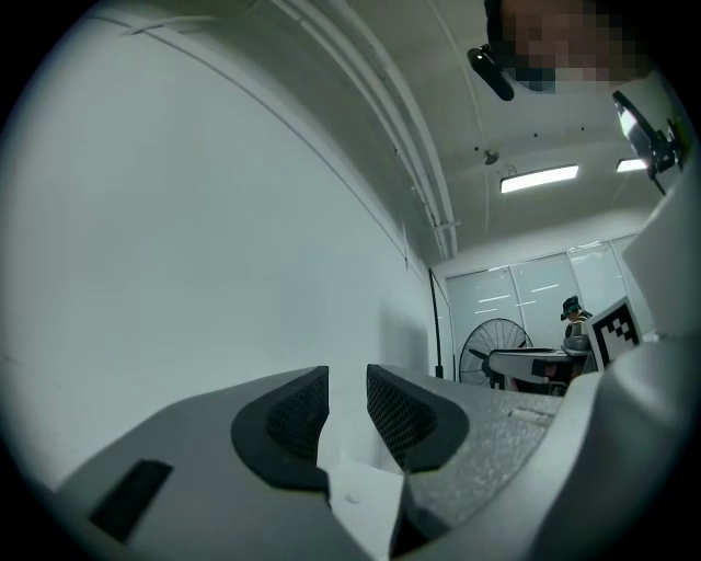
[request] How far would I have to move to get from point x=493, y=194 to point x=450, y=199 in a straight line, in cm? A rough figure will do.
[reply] 85 cm
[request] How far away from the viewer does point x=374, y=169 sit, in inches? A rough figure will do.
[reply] The depth is 69 in.
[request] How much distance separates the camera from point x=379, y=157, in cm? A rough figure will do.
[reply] The camera is 201 cm from point x=379, y=157.
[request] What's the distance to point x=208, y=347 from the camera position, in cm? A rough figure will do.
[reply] Approximately 28 cm.
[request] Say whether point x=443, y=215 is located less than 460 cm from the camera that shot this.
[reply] yes
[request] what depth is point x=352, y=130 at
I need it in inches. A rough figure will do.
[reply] I'd estimate 57 in.
